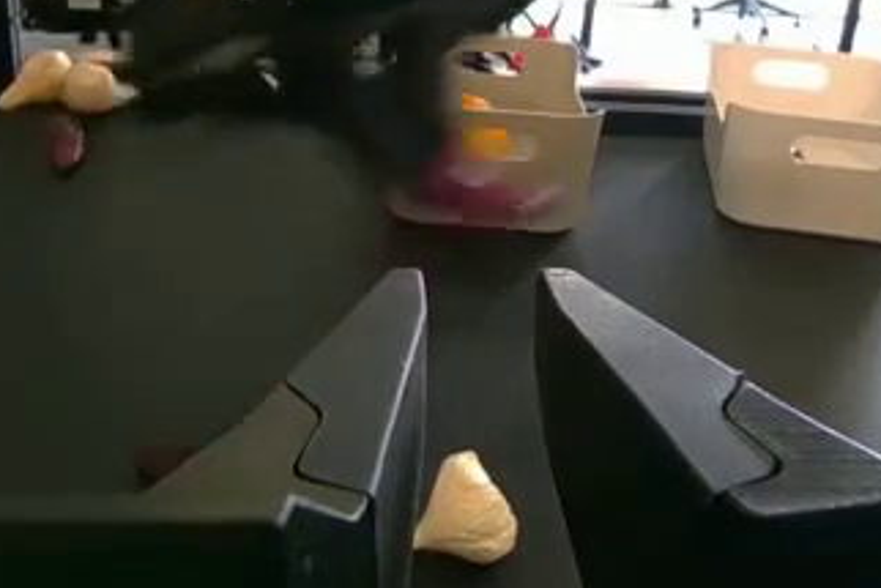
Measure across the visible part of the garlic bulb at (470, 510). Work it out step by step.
Real size ≈ 3.2 cm
Opposite edges: (460, 558), (482, 462)
Apparent size = √((482 − 460)² + (558 − 462)²) = 98 px
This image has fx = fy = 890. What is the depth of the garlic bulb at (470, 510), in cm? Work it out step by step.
Distance from the camera = focal length × real size ÷ apparent size = 890 × 3.2 ÷ 98 = 29.1 cm
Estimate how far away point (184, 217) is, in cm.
56.3
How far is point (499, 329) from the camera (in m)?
0.451
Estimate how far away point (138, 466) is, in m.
0.344
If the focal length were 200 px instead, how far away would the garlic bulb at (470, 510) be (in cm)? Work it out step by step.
Distance from the camera = focal length × real size ÷ apparent size = 200 × 3.2 ÷ 98 = 6.5 cm
